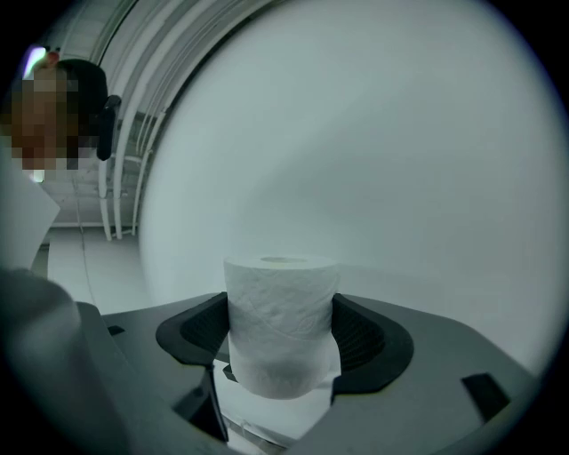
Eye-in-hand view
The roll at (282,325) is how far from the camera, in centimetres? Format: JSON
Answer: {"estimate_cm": 6.5}
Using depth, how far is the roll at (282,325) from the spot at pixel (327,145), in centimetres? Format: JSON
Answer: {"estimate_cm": 20.6}
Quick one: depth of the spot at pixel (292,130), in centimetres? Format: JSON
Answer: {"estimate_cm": 19.2}
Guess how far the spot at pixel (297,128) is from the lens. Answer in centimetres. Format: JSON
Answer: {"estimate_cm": 18.8}
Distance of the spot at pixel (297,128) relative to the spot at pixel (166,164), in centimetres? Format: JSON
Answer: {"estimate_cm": 80.9}
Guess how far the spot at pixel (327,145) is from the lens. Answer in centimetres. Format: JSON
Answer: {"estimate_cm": 16.6}
